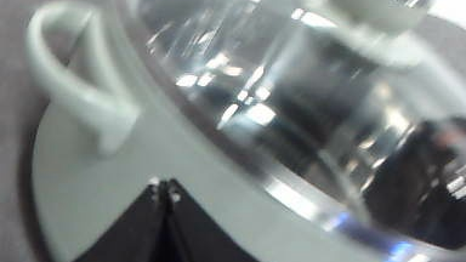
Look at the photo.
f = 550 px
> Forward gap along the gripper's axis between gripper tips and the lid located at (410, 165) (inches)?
Around 7 inches.
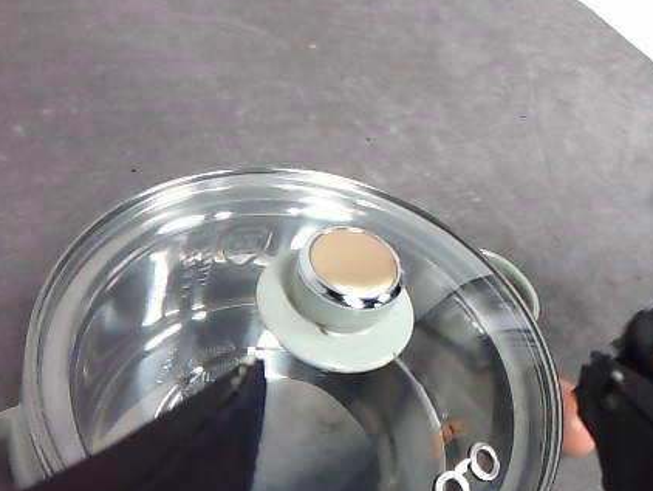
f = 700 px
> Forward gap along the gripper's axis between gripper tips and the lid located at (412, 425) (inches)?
Around 9 inches.
